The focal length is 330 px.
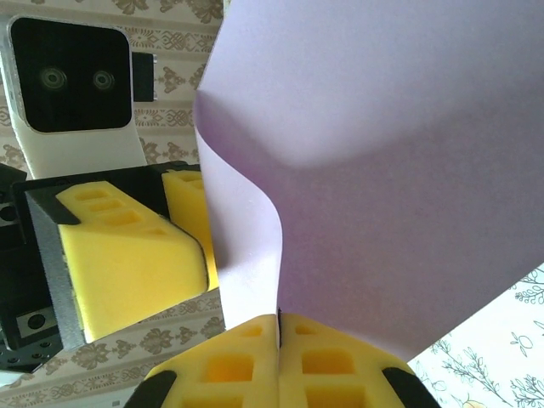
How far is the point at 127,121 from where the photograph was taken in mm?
154

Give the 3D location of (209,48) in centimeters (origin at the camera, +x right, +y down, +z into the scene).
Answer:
(-12.7, -30.2, 64.3)

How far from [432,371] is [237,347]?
0.190 meters

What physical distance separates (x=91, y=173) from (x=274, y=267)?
91 mm

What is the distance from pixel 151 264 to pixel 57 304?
4.6 centimetres

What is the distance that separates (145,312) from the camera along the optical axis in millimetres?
91

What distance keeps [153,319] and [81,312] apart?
72.9cm

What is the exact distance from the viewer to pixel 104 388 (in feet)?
2.234

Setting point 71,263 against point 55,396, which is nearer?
point 71,263

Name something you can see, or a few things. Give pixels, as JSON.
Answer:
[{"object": "sheet", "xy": [382, 170]}]

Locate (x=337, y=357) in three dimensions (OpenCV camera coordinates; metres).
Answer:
(0.013, 0.033, 0.071)

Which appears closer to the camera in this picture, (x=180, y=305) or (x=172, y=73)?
(x=172, y=73)

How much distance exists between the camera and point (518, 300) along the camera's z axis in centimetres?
15.5

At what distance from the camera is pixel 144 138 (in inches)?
25.16

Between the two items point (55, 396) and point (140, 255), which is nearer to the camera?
point (140, 255)

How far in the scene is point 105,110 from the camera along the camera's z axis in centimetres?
14.7

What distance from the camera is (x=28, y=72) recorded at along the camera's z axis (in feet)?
0.409

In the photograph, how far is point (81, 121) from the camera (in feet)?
0.465
